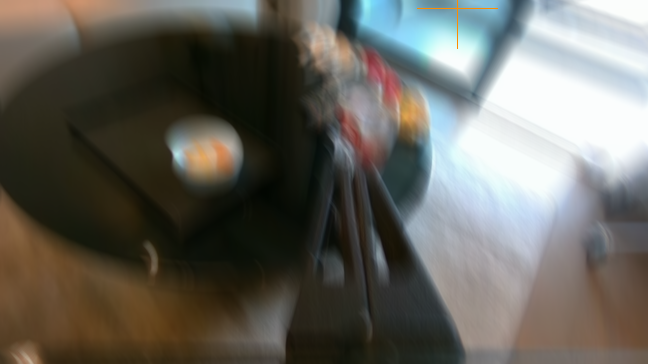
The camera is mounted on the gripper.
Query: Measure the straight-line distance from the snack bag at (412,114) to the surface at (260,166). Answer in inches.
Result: Around 15.7 in.
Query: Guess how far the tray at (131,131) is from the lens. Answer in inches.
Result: It's about 25.2 in away.
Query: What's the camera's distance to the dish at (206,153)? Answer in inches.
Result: Close to 24.7 in.
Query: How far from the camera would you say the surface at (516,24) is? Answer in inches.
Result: I'd estimate 62.0 in.
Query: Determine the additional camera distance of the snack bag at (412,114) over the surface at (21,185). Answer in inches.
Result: Roughly 10.8 in.
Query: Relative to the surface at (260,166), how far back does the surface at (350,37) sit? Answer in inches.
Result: Around 60.1 in, I think.
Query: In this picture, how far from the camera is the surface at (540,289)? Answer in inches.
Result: The camera is 43.6 in from the surface at (540,289).
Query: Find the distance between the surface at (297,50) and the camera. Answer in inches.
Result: Around 39.5 in.
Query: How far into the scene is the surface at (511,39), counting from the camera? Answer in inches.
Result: Its depth is about 63.7 in.
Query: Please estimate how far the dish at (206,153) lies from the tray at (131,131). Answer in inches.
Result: 6.3 in or so.
